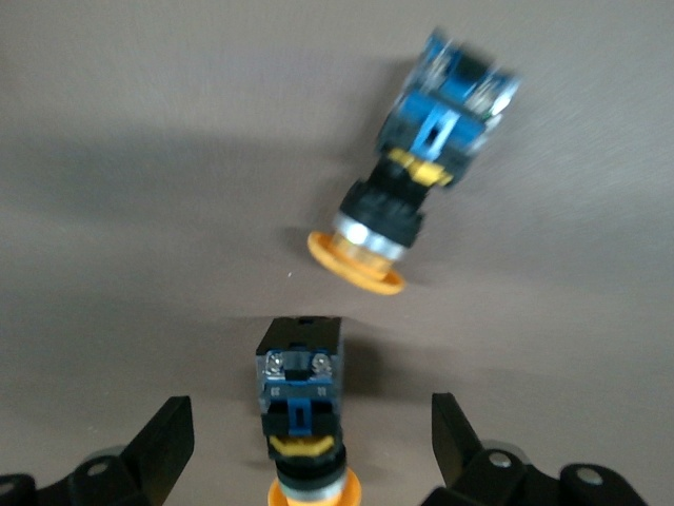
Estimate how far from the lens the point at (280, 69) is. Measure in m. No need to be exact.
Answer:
About 0.16m from the camera.
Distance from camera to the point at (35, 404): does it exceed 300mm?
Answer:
Nope
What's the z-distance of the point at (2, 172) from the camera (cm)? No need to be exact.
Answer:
The camera is 17cm from the point at (2, 172).
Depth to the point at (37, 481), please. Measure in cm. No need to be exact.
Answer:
The camera is 20cm from the point at (37, 481).
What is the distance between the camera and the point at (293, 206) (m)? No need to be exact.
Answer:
The depth is 0.17m.
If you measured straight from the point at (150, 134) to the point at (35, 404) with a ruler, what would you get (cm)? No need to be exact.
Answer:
Somewhere around 14cm.
